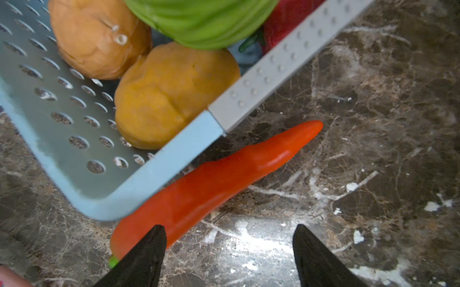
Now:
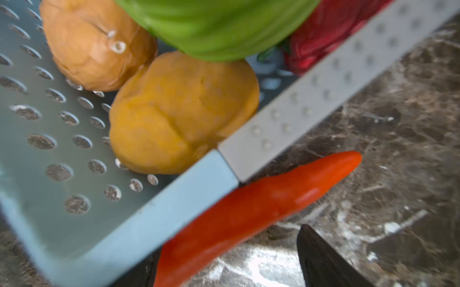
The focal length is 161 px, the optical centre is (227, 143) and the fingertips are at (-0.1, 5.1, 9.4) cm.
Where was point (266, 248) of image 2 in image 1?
[252, 212]
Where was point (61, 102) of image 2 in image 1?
[69, 88]
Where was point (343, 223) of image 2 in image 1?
[314, 186]
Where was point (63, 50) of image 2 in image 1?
[71, 43]
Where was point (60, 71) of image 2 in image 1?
[66, 62]
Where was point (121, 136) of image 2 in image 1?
[127, 114]
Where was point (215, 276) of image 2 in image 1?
[210, 240]
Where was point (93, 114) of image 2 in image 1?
[96, 100]
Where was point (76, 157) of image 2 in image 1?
[89, 132]
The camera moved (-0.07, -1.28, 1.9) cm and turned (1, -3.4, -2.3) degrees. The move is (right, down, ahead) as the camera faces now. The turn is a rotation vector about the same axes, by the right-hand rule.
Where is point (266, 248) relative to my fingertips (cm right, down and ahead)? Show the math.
Match in image 1: (252, 212)
Lens distortion: small
Corrected for the turn = (252, 212) rotated by (-1, 3.4, 2.3) degrees = (259, 217)
Parallax in y = 217 - 248 = -31 px
Pixels from centre = 217 - 143 = 74 px
Depth = (focal length · move down - pixels from centre · move ahead) / parallax = (161 · (-1.28) - 74 · 1.9) / (-31) = (-206.08 - 140.6) / (-31) = -346.68 / (-31) = 11.2 cm
Right of the camera ≈ 2.7 cm
Down from the camera ≈ 6.8 cm
Offset = (right, down, depth) - fingertips = (2.7, 6.8, 11.2) - (-0.1, 5.1, 9.4) = (2.8, 1.7, 1.8) cm
Would closing now pinch that exact spot? no
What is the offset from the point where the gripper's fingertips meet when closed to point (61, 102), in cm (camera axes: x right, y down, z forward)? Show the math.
Match in image 1: (69, 88)
Lens distortion: small
Corrected for the turn = (69, 88) rotated by (-1, 3.4, 2.3) degrees = (90, 88)
Parallax in x = 90 - 61 = 29 px
Pixels from centre = 90 - 227 = -137 px
Depth = (focal length · move right - pixels from centre · move ahead) / parallax = (161 · (-0.07) - (-137) · 1.9) / 29 = (-11.27 - (-260.3)) / 29 = 249.03 / 29 = 8.6 cm
Right of the camera = (x - centre x) · depth / focal length = (61 - 227) · 8.6 / 161 = -8.9 cm
Down from the camera = (y - centre y) · depth / focal length = (102 - 143) · 8.6 / 161 = -2.2 cm
Offset = (right, down, depth) - fingertips = (-8.9, -2.2, 8.6) - (-0.1, 5.1, 9.4) = (-8.8, -7.3, -0.8) cm
Would closing now pinch that exact spot? no
